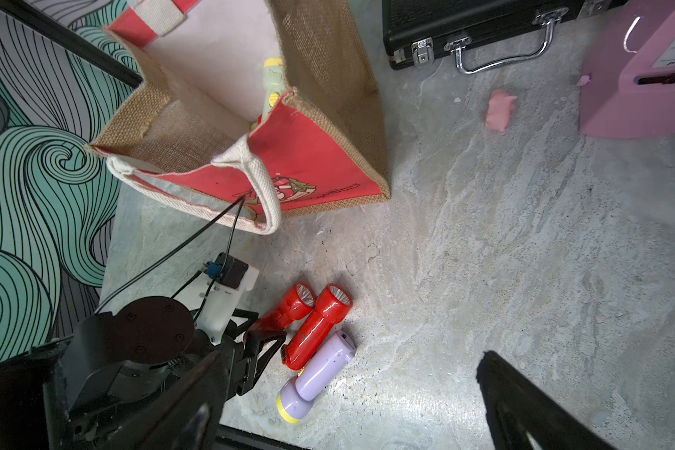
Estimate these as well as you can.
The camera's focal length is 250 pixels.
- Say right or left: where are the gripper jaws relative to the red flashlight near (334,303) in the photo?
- right
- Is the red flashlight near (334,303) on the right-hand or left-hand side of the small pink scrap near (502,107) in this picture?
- left
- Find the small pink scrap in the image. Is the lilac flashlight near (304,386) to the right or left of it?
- left
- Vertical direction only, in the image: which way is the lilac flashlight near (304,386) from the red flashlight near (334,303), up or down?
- down
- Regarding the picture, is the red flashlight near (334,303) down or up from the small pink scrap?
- down
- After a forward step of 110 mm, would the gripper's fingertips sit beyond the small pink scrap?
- no
